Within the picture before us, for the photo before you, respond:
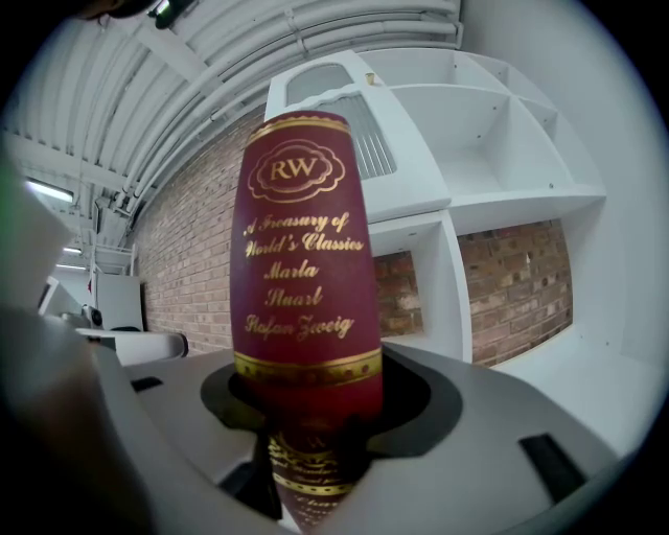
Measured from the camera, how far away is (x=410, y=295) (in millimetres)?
471

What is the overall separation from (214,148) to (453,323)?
1.634m

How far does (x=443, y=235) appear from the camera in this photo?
198mm

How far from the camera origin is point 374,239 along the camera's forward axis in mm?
253

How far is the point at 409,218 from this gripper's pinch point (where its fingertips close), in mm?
190

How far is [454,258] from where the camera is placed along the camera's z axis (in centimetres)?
18.5

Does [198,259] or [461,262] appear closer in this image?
[461,262]

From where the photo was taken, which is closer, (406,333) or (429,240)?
(429,240)

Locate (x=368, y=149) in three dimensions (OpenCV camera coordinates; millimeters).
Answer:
(54, -187, 218)

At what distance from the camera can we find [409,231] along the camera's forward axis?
22.7cm

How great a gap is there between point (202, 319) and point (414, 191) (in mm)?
1092

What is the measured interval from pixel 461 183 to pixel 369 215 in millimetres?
448

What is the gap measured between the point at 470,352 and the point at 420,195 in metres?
0.231

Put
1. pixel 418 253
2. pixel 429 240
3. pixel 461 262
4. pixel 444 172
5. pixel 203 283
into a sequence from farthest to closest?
pixel 203 283
pixel 444 172
pixel 418 253
pixel 429 240
pixel 461 262

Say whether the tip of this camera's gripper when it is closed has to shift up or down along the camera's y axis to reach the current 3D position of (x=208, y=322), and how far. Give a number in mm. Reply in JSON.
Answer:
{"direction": "down", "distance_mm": 256}

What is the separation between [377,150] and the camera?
21.3 centimetres

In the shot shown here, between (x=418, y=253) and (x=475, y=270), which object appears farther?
(x=475, y=270)

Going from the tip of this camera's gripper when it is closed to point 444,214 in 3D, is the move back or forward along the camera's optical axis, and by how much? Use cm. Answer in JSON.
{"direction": "forward", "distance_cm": 8.5}

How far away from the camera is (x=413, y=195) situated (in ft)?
0.615

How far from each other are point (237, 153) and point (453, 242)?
117.0 cm

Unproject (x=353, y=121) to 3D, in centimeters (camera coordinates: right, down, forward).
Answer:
(3.5, -26.7, 23.1)

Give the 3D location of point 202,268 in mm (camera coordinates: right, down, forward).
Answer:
(-754, 12, 746)

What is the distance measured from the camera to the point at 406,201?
190 millimetres

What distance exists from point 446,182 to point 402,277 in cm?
33.9

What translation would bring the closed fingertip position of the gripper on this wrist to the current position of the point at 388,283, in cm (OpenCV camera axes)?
(18.0, 0.4, 38.6)

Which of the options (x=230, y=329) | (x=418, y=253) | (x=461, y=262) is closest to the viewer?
(x=461, y=262)

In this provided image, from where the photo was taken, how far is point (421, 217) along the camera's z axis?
0.200m
